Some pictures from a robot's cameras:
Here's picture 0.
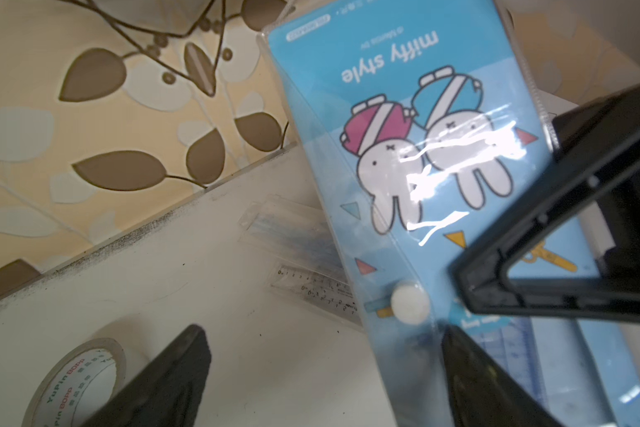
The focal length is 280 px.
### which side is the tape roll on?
left

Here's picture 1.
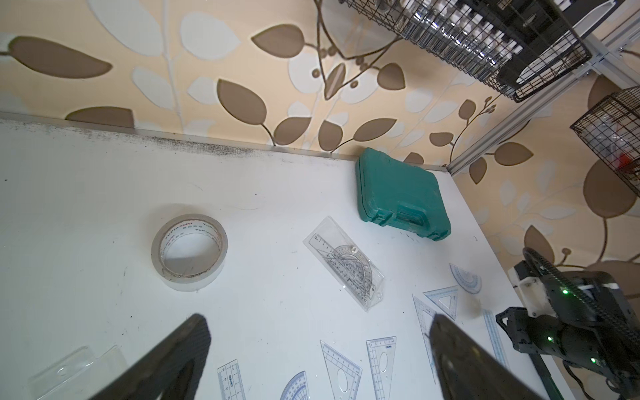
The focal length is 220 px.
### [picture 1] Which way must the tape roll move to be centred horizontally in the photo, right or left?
right

